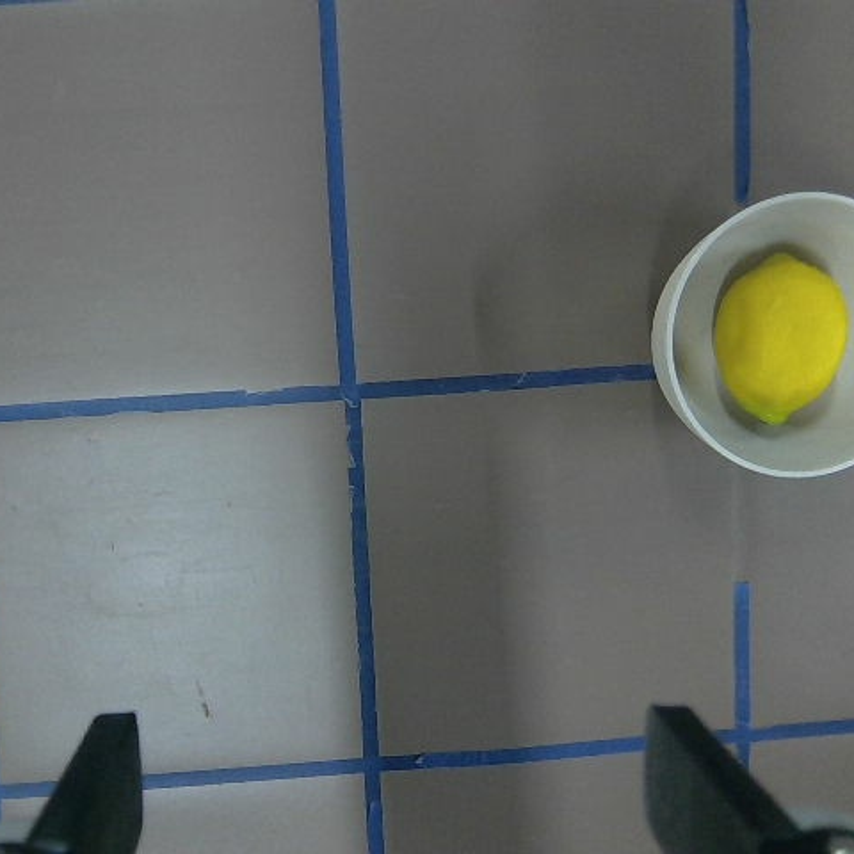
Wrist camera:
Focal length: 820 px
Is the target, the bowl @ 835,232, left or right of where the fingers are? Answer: Pretty sure it's right.
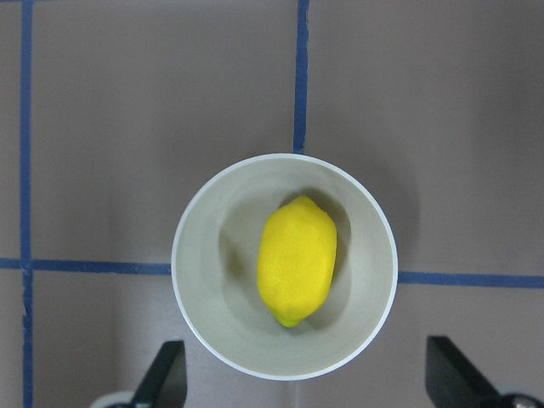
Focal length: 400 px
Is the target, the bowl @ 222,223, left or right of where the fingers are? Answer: Pretty sure it's left.
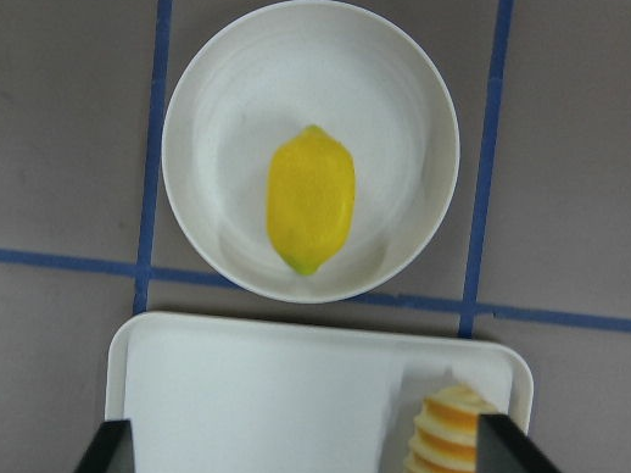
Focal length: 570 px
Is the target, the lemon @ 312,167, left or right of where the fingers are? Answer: Pretty sure it's right.
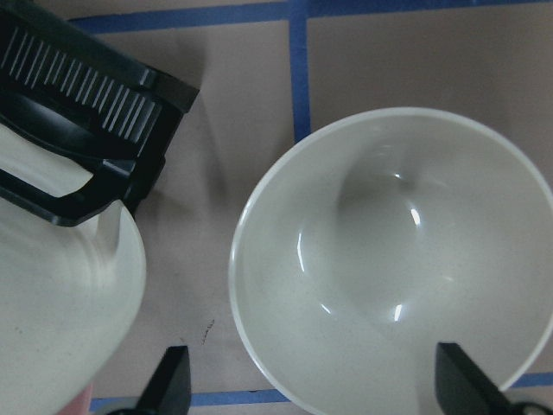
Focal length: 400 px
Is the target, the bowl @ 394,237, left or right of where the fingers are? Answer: Pretty sure it's right.
